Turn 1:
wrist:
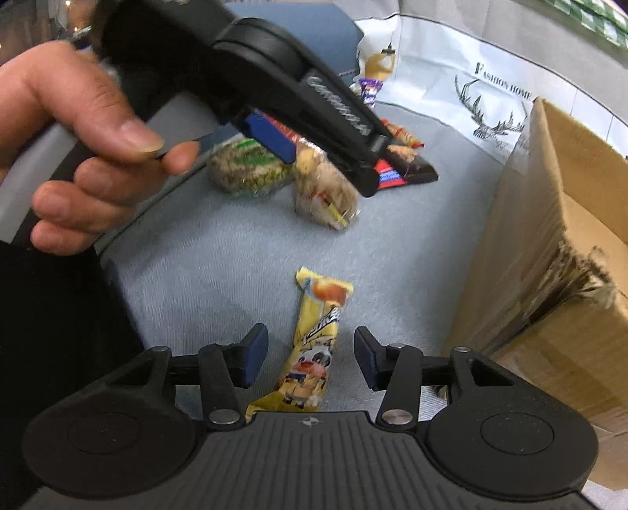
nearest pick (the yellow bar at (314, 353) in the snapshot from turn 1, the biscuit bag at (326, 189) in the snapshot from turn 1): The yellow bar
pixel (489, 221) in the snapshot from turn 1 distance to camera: 10.0 inches
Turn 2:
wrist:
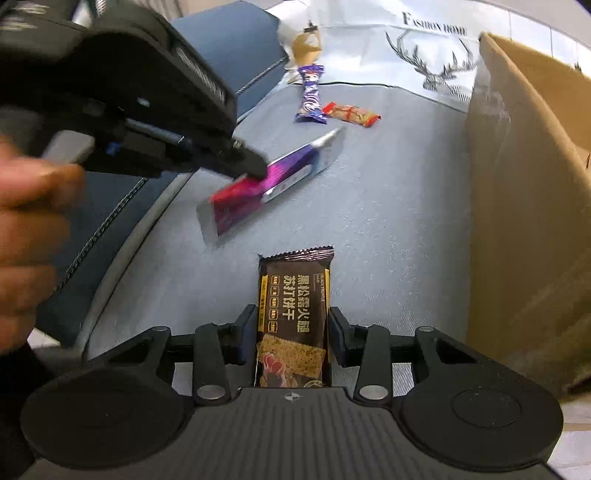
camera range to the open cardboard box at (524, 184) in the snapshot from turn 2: 4.1 inches
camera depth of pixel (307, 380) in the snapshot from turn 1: 5.9 inches
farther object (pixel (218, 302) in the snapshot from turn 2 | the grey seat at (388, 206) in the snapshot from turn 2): The grey seat at (388, 206) in the snapshot from turn 2
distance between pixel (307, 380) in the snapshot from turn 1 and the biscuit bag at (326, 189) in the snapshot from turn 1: 5.3 inches
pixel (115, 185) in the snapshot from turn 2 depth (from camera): 8.1 inches
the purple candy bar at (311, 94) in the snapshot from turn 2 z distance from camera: 12.1 inches
